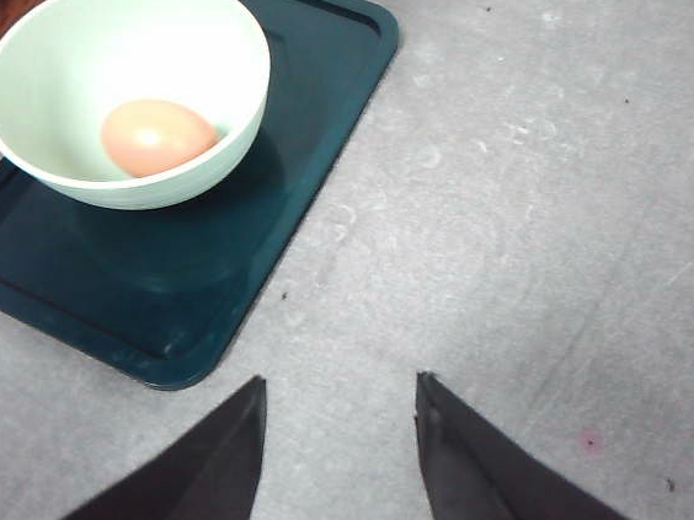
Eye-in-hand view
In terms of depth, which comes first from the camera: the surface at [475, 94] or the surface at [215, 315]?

The surface at [215, 315]

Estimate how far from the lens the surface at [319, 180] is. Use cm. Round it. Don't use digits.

Thirty centimetres

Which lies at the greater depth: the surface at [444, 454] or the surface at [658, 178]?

The surface at [658, 178]

